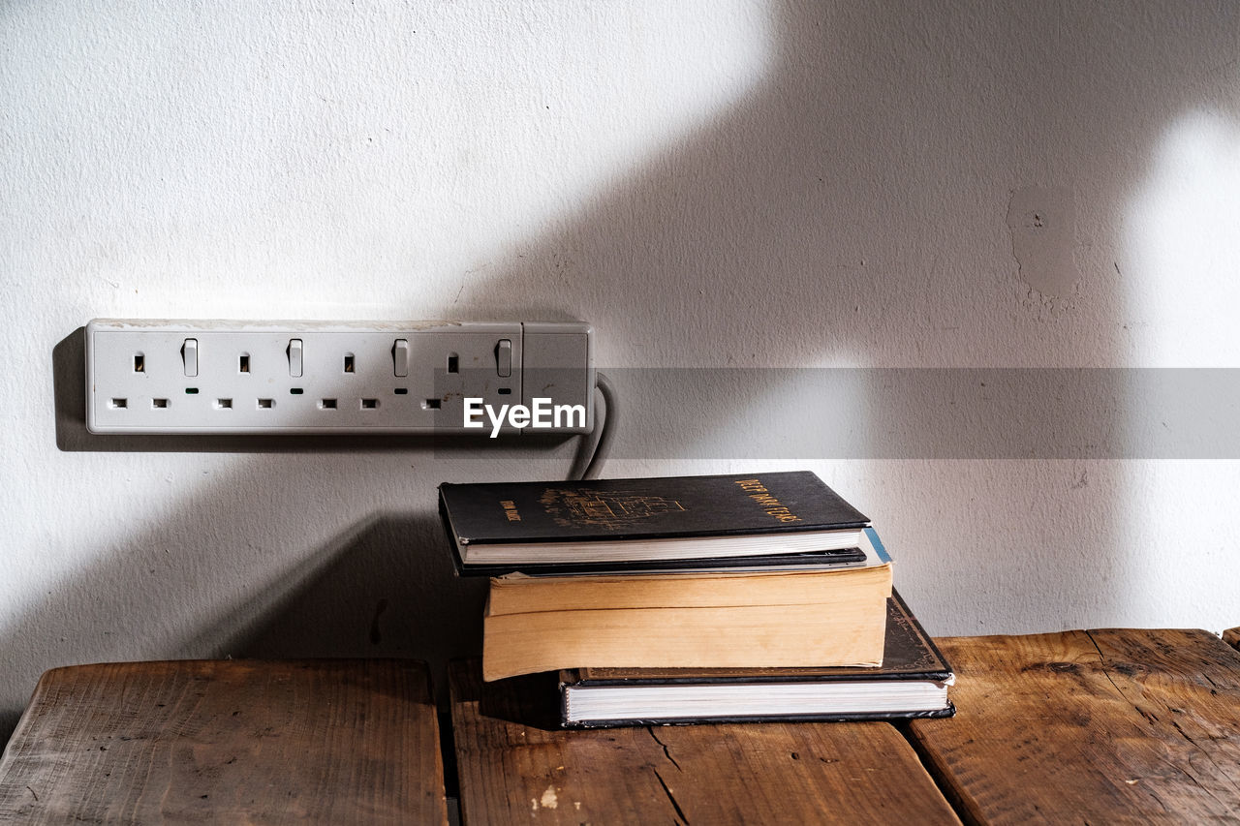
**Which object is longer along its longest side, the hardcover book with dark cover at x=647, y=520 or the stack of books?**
The stack of books

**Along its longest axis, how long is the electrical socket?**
Approximately 10.5 inches

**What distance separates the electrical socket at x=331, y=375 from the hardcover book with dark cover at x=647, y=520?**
Approximately 7.7 inches

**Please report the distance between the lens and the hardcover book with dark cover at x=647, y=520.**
Approximately 27.1 inches

